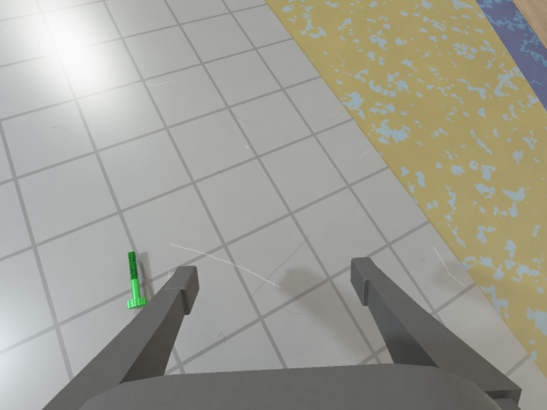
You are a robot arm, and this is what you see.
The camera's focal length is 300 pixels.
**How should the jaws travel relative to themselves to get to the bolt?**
About 0.075 m left, 0.020 m down and 0.026 m forward.

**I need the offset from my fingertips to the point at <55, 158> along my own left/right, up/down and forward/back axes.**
You'd move 0.138 m left, 0.040 m up and 0.077 m forward.

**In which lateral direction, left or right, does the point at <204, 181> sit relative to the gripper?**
Hmm, left.

